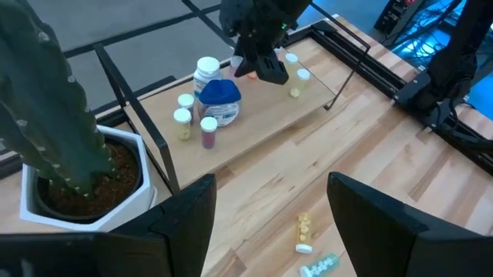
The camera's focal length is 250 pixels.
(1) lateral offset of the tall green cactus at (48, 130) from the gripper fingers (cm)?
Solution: 15.2 left
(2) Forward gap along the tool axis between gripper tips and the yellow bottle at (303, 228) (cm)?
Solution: 25.8
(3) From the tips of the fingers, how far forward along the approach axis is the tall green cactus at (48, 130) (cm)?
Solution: 7.0
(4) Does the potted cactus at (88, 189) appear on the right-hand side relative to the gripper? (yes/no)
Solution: No.
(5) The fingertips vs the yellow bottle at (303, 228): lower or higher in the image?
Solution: Higher.
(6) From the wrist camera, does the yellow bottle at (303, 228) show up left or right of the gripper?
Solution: right
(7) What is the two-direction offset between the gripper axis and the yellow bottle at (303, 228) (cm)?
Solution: 8.4 right, 23.4 down
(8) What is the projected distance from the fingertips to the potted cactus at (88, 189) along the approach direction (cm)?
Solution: 14.0
